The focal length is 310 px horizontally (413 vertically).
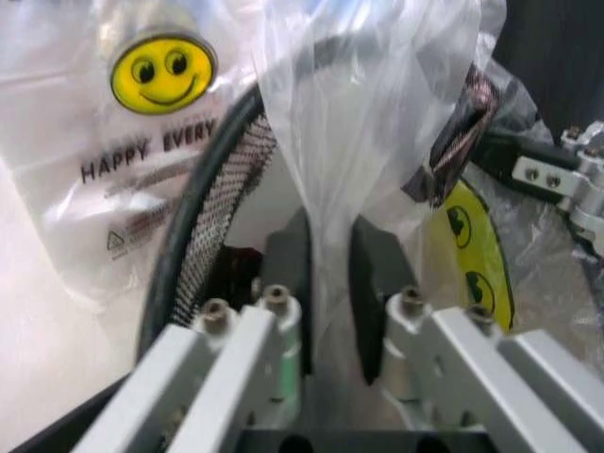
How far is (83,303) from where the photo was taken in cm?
35.1

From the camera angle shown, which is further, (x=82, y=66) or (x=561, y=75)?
(x=561, y=75)

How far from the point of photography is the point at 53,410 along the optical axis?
1.357ft

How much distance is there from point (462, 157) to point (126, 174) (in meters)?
0.344

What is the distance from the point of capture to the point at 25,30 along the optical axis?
268 mm

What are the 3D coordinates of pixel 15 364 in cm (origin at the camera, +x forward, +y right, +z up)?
(36.9, -34.6, -12.3)

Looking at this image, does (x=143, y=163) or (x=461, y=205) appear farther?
(x=143, y=163)

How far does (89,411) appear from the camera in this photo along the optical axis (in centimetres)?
44.0

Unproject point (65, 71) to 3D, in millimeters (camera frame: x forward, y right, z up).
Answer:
(295, -229, 115)

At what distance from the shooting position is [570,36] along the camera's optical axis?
0.528 metres

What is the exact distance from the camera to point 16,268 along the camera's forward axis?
13.37 inches

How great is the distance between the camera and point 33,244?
34.2 cm

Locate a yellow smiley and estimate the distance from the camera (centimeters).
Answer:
[478, 256], 19.3 centimeters

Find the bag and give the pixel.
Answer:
[326,237]

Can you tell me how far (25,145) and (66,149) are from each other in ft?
0.102

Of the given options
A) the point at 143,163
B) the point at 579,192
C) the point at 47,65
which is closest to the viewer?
the point at 579,192

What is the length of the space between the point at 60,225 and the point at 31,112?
88mm

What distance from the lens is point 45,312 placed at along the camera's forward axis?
14.61 inches

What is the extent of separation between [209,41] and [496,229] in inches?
12.67
